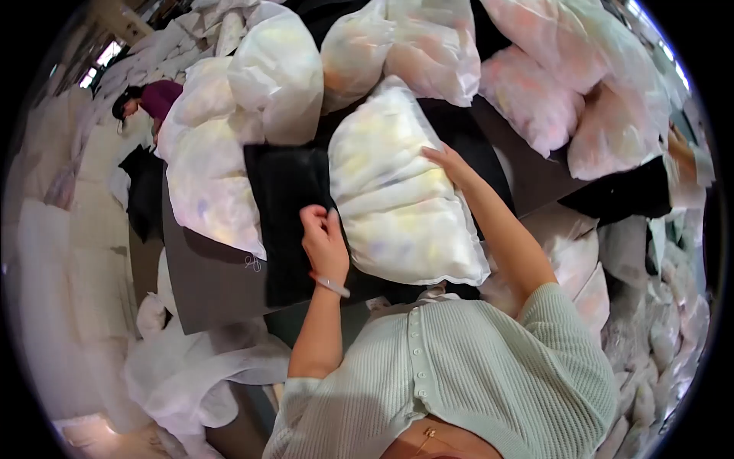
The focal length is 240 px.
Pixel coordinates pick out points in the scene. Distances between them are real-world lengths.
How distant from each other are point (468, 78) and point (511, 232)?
1.056ft

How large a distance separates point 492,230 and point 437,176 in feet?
0.409

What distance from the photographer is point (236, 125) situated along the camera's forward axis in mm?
426

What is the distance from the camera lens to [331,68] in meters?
0.427

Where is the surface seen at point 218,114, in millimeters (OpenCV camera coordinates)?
(-395, -341, 480)

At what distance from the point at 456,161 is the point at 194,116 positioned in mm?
688

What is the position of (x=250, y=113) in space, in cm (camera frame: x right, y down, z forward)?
(-25.4, -28.2, 42.7)

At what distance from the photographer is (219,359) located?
102.3cm

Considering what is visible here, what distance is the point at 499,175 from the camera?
0.504 metres

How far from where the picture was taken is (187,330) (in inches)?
24.74

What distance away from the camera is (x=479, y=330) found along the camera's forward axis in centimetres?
26.3

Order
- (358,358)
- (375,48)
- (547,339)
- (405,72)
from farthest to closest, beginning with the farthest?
(405,72) → (375,48) → (358,358) → (547,339)

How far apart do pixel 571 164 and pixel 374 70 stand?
58.7 centimetres

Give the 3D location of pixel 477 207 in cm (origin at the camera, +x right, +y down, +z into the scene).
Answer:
(18.6, -5.3, 35.2)

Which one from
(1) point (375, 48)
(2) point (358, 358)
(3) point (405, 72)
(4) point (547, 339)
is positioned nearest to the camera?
(4) point (547, 339)

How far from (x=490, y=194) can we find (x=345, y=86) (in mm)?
400

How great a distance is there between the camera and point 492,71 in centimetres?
41.7

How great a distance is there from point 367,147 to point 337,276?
0.675ft

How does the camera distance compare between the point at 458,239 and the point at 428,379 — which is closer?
the point at 428,379

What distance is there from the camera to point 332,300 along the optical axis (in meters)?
0.337

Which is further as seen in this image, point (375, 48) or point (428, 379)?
point (375, 48)

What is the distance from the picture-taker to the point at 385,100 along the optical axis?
377mm
